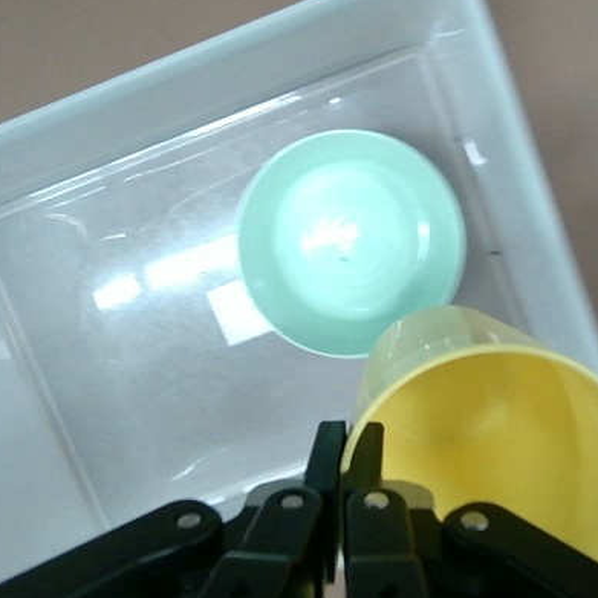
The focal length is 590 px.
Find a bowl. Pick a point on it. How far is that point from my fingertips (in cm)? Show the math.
Where the fingertips would meet: pixel (348, 480), depth ≈ 16.4 cm
Bowl: pixel (351, 243), depth ≈ 35.4 cm
Ahead = object depth - fingertip depth = 35.4 - 16.4 = 19.0 cm
Right of the fingertips ≈ -1.0 cm
Down from the fingertips ≈ -6.9 cm
Straight-line distance = √(ahead² + right² + down²) = √(19.0² + (-1.0)² + (-6.9)²) = 20.2 cm
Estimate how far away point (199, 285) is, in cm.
35.7
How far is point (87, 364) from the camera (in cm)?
36.1
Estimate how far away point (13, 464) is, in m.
0.328
